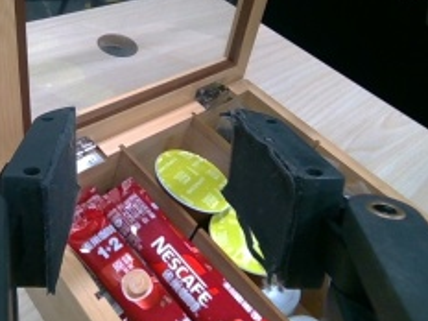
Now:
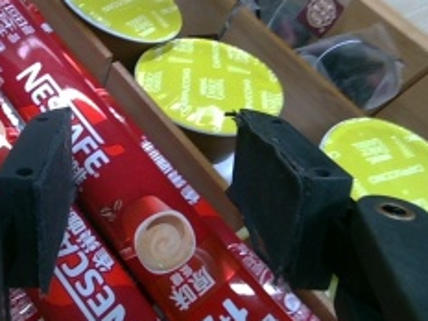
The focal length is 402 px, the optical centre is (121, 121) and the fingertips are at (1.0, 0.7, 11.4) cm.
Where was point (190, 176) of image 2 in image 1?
[255, 304]
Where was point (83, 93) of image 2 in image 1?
[186, 251]
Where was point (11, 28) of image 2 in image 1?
[142, 214]
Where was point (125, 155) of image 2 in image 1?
[219, 293]
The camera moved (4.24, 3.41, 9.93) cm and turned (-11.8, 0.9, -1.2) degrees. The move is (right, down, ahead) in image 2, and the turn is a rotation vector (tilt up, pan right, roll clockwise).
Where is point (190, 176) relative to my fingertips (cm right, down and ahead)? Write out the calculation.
Same point in image 1: (255, 304)
Lens distortion: small
Without the rotation = (255, 304) rotated by (11.8, -0.9, 1.2) degrees = (236, 213)
Parallax in x = 236 - 190 = 46 px
Pixels from centre = 236 - 121 = 115 px
Depth = (focal length * move right - pixels from centre * move ahead) / parallax = (402 * 4.24 - 115 * 9.93) / 46 = (1704.48 - 1141.95) / 46 = 562.53 / 46 = 12.2 cm
Right of the camera = (x - centre x) * depth / focal length = (190 - 121) * 12.2 / 402 = 2.1 cm
Down from the camera = (y - centre y) * depth / focal length = (176 - 121) * 12.2 / 402 = 1.7 cm
Offset = (right, down, depth) - fingertips = (2.1, 1.7, 12.2) - (1.0, 0.7, 11.4) = (1.1, 1.0, 0.8) cm
Between the fingers? maybe
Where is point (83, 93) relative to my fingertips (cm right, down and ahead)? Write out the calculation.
Same point in image 1: (186, 251)
Lens distortion: small
Without the rotation = (186, 251) rotated by (11.8, -0.9, 1.2) degrees = (175, 165)
Parallax in x = 175 - 83 = 92 px
Pixels from centre = 175 - 121 = 54 px
Depth = (focal length * move right - pixels from centre * move ahead) / parallax = (402 * 4.24 - 54 * 9.93) / 92 = (1704.48 - 536.22) / 92 = 1168.26 / 92 = 12.7 cm
Right of the camera = (x - centre x) * depth / focal length = (83 - 121) * 12.7 / 402 = -1.2 cm
Down from the camera = (y - centre y) * depth / focal length = (93 - 121) * 12.7 / 402 = -0.9 cm
Offset = (right, down, depth) - fingertips = (-1.2, -0.9, 12.7) - (1.0, 0.7, 11.4) = (-2.2, -1.6, 1.3) cm
Between the fingers? no
